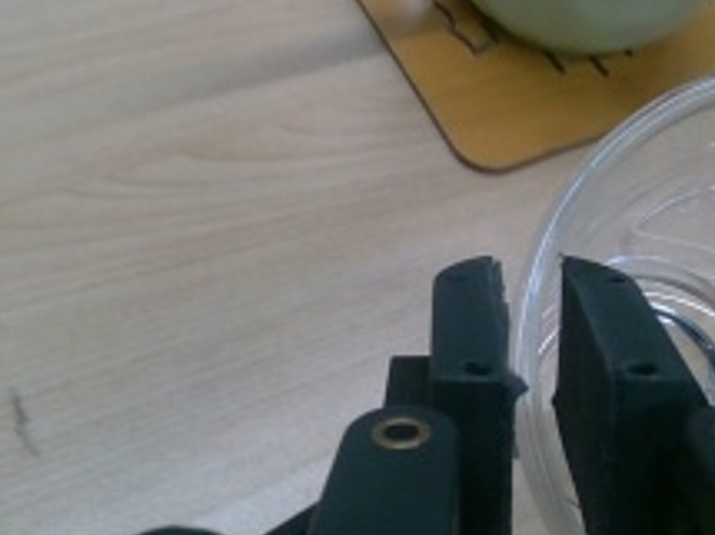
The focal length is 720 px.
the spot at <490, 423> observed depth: 78mm.
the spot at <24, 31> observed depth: 254mm.
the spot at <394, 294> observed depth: 208mm.
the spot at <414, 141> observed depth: 236mm.
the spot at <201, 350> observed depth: 198mm.
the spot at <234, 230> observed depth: 217mm.
